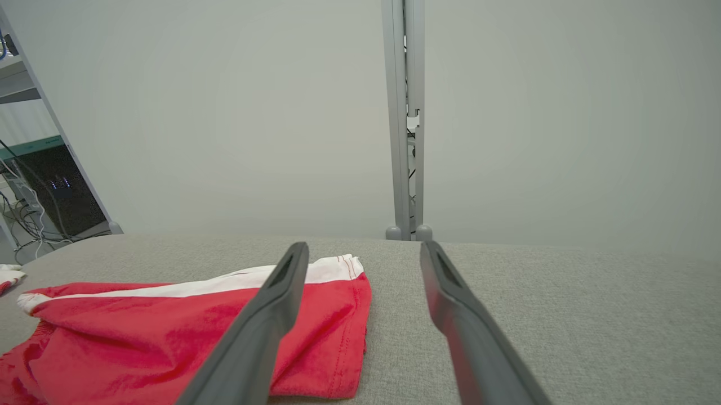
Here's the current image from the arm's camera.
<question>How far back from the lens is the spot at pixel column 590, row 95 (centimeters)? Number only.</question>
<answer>46.2</answer>
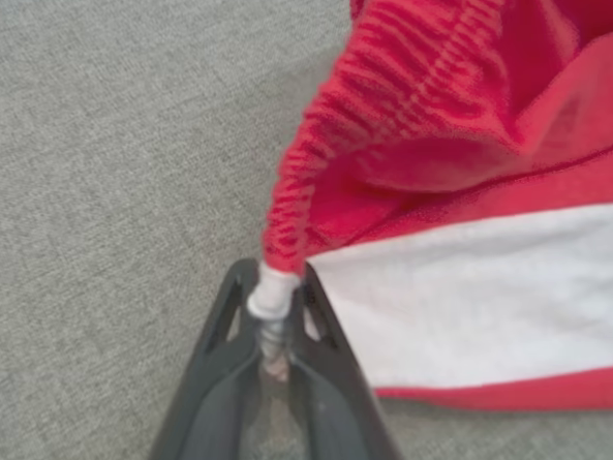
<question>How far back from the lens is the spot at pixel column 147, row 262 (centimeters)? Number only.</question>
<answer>13.2</answer>
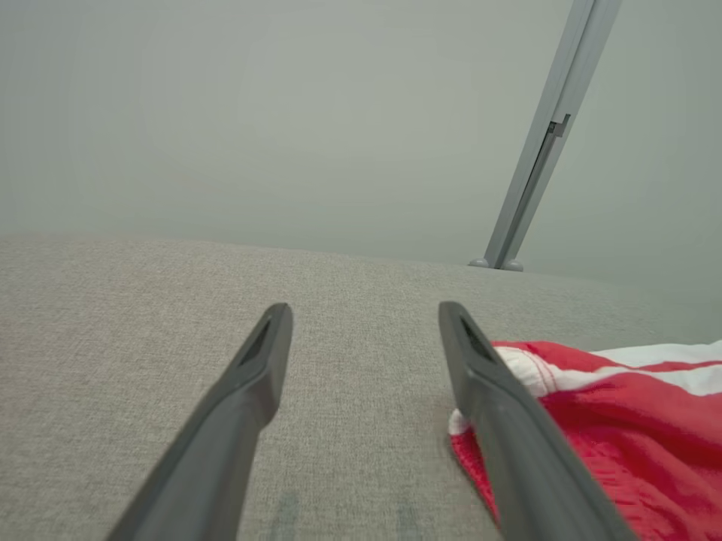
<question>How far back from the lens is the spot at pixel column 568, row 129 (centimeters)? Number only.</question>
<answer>58.2</answer>
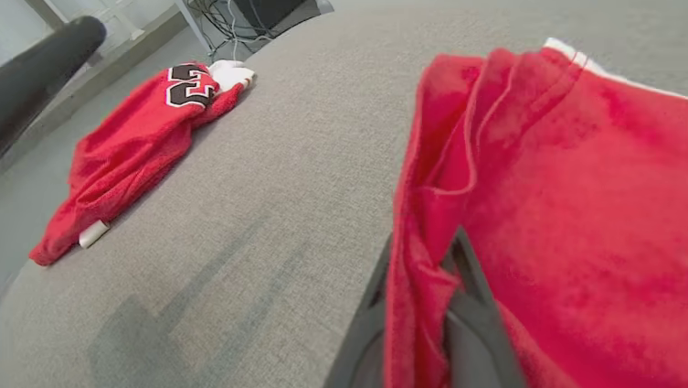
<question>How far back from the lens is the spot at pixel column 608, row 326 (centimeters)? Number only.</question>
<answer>10.3</answer>
